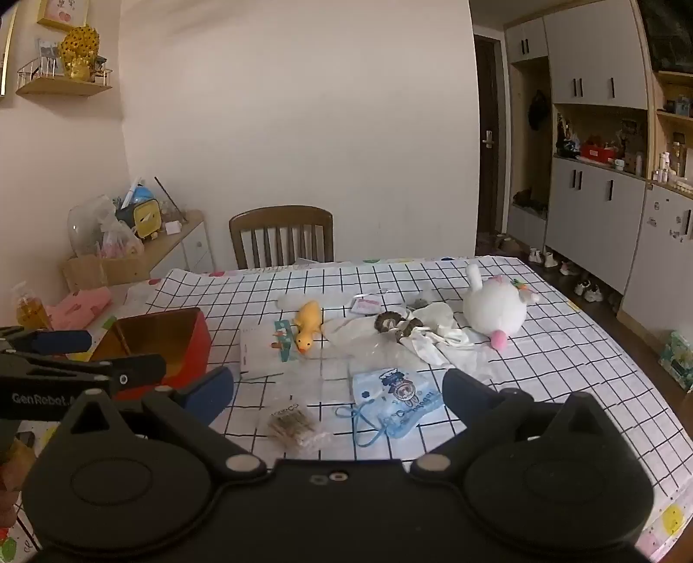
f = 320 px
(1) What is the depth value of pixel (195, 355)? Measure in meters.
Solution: It's about 0.420 meters away.
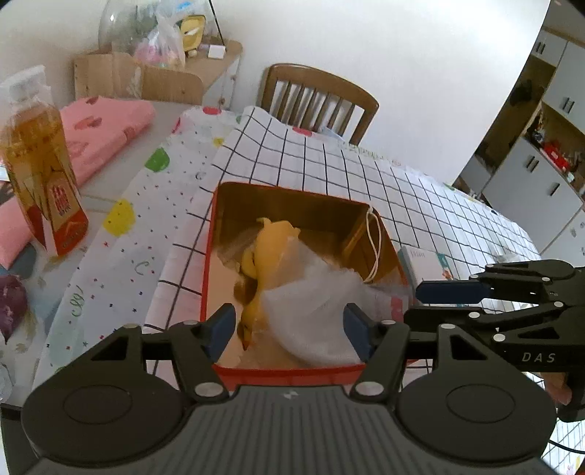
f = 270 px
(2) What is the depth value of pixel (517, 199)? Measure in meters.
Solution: It's about 1.868 meters away.
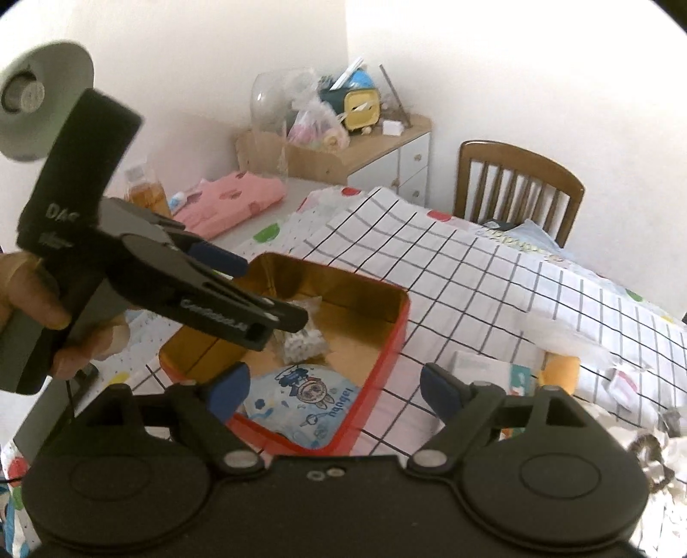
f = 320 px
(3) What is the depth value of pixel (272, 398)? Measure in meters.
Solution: It's about 0.275 meters away.
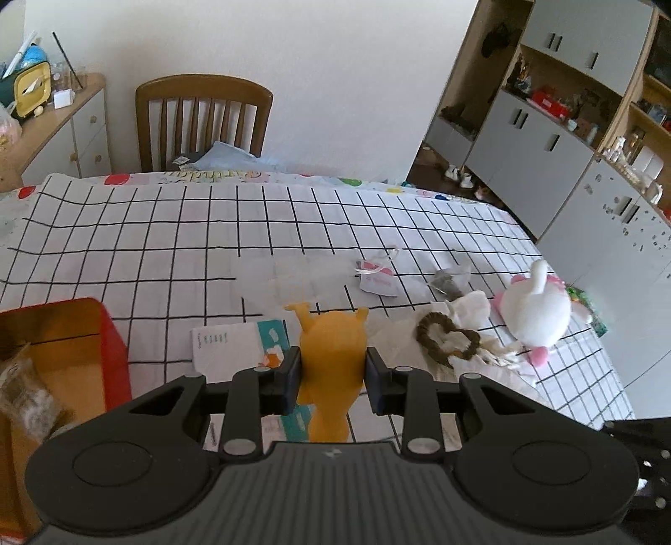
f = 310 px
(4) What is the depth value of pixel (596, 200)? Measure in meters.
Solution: It's about 1.415 meters away.
